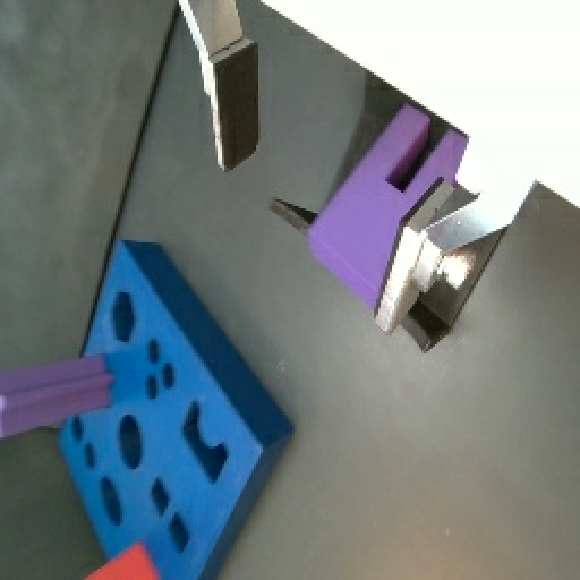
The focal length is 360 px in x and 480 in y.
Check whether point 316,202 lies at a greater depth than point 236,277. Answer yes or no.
no
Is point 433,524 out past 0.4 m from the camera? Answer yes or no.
no
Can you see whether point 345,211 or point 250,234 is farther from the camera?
point 250,234
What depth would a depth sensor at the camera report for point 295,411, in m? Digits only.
0.317
